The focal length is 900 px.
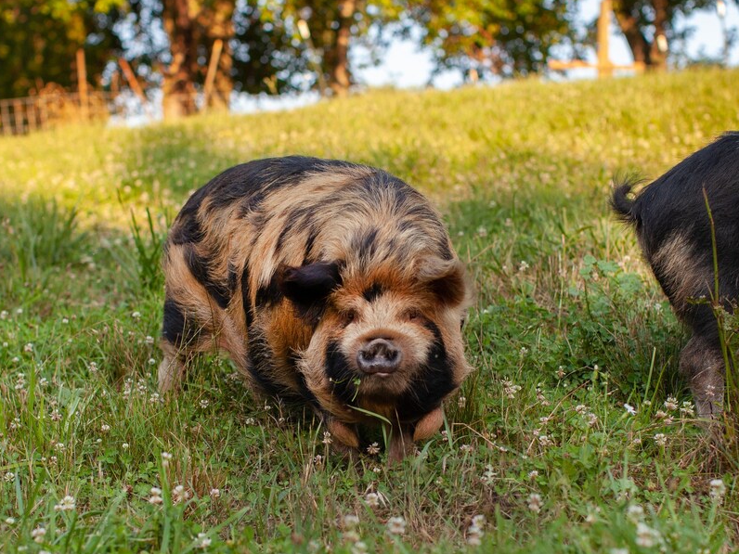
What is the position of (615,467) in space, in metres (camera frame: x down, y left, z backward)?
(0.70, -0.90, -3.32)

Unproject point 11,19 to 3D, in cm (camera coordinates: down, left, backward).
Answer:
(-749, 1042, -2582)

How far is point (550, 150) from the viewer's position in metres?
8.30

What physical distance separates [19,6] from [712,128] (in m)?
23.0

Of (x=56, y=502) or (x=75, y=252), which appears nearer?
(x=56, y=502)

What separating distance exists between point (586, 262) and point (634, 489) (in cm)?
215

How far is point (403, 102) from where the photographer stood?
1182 cm

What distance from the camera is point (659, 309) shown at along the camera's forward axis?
15.1ft

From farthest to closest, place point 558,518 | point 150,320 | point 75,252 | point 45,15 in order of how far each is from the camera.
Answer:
point 45,15 → point 75,252 → point 150,320 → point 558,518

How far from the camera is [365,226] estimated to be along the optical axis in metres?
3.43

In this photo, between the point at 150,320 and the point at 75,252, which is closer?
the point at 150,320

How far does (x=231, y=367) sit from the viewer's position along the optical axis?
4.43 metres

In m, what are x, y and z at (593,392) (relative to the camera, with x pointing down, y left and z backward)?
(0.49, -0.96, -3.88)

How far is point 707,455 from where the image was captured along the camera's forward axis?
132 inches

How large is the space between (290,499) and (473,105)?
8.32 meters

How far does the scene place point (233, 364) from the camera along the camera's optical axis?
161 inches

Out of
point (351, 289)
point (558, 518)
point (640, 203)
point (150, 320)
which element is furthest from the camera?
point (150, 320)

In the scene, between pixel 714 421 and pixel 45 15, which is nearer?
pixel 714 421

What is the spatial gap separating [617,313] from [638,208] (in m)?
0.77

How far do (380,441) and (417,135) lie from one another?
19.9ft

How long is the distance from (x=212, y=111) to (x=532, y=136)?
275 inches

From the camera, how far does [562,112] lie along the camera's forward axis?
9.74m

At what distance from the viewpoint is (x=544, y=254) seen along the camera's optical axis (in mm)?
5388
